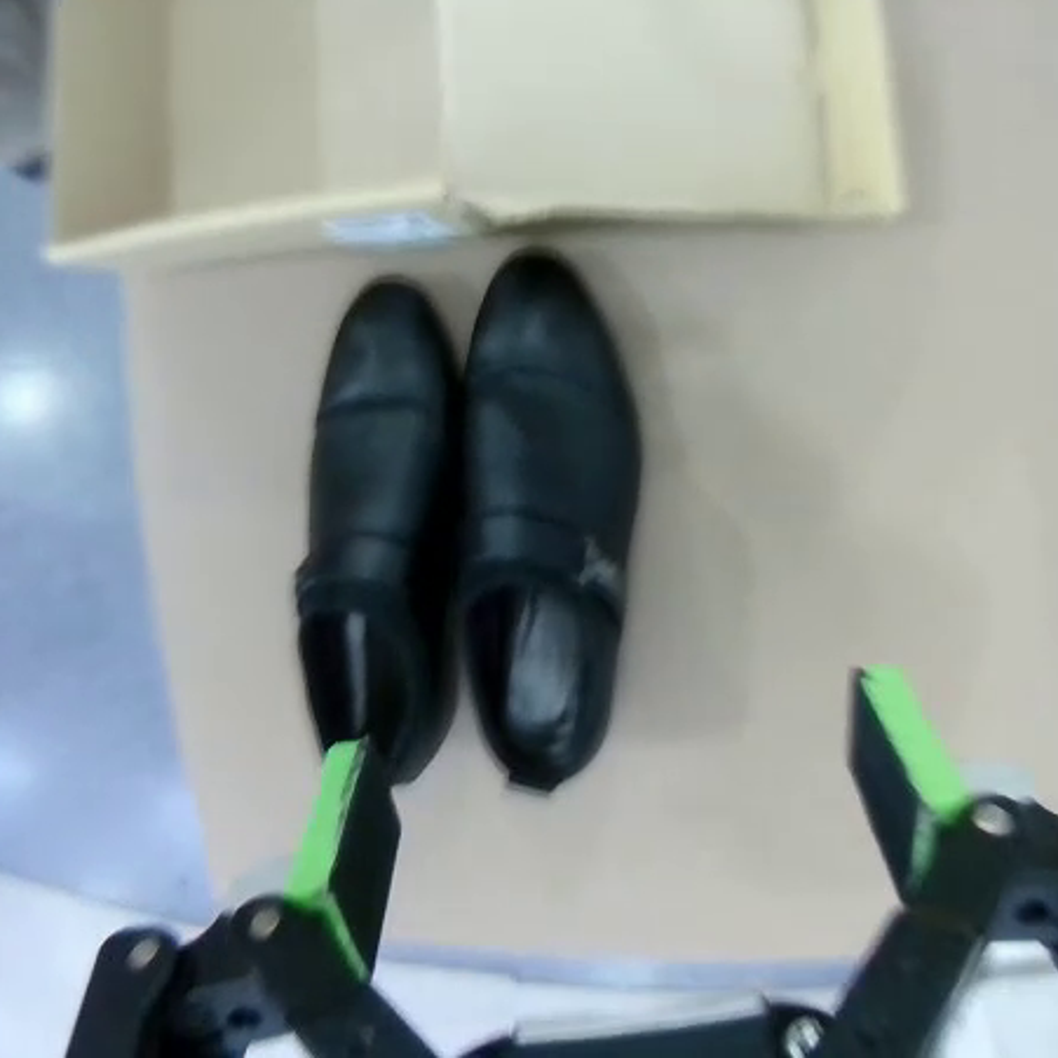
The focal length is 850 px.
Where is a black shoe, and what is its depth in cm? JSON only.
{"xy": [552, 418], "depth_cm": 40.9}
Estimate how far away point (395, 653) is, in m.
0.403
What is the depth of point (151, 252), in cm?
40.7
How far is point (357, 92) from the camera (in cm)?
44.7
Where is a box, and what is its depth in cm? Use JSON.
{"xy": [270, 90], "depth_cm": 45.6}
